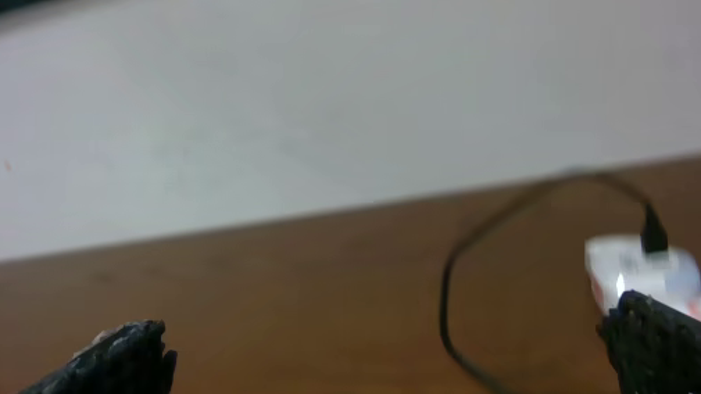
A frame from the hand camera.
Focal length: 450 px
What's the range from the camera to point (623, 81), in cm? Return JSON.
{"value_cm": 54}
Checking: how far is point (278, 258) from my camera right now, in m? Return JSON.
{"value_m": 0.59}
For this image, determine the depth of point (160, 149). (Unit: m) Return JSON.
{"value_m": 0.68}
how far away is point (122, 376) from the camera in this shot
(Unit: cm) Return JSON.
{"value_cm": 8}
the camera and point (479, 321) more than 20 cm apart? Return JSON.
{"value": true}
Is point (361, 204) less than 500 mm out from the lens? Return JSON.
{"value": false}
